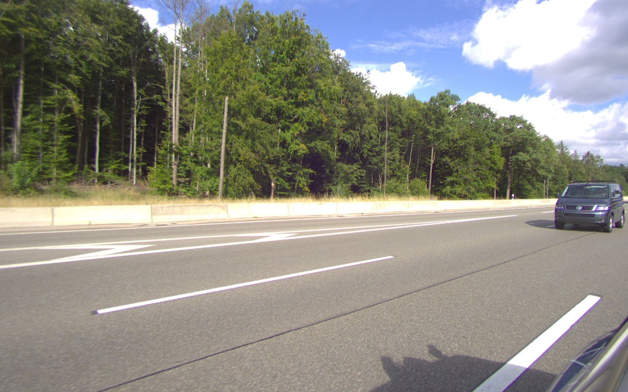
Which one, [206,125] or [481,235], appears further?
[206,125]

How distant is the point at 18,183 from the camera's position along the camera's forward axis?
2465 centimetres

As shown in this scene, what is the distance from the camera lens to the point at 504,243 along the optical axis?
10.1 metres

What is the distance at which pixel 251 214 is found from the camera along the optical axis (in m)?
17.6

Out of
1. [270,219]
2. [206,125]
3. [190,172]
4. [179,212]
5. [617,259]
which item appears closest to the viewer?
[617,259]

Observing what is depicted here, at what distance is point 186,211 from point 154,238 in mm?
5959

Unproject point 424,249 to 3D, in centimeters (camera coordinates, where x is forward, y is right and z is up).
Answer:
(878, 282, -133)

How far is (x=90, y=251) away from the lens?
313 inches

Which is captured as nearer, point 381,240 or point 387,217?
point 381,240

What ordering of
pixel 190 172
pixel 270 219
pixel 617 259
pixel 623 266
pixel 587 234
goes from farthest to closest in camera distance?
pixel 190 172
pixel 270 219
pixel 587 234
pixel 617 259
pixel 623 266

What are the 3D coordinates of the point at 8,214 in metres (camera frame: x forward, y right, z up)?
(12.43, -11.32, -0.66)

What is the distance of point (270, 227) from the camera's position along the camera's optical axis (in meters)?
13.6

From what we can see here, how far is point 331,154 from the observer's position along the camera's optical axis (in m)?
49.9

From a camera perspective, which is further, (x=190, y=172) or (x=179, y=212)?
(x=190, y=172)

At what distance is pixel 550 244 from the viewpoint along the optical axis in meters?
9.94

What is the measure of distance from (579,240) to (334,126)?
51.1 metres

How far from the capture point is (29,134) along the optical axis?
138 feet

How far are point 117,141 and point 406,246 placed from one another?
56214 millimetres

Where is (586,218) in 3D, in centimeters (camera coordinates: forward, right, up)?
(1393, 1101, -86)

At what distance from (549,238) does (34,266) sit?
45.7ft

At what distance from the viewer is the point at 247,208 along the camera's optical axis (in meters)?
17.6

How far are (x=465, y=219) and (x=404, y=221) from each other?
3798 millimetres

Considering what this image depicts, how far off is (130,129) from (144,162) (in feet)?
42.4
